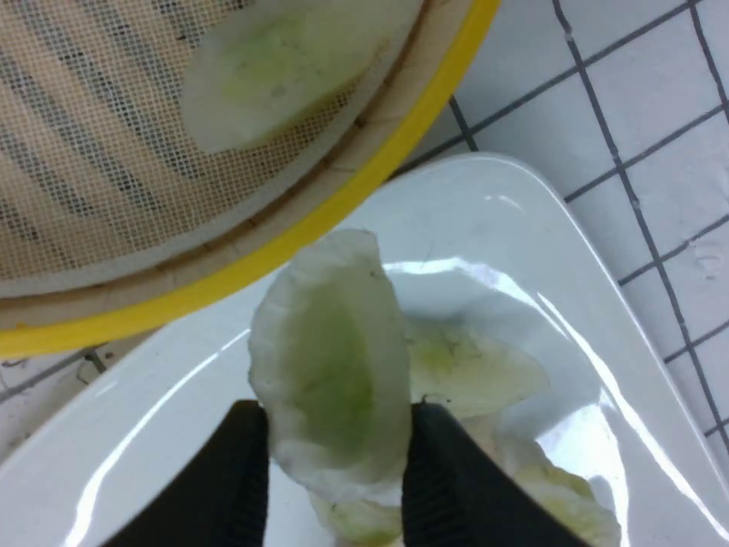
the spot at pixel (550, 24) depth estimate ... 23.9 cm
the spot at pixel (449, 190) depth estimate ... 21.6 cm
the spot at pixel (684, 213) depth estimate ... 26.6 cm
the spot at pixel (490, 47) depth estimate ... 23.4 cm
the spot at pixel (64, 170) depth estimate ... 17.7 cm
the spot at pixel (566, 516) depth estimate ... 23.6 cm
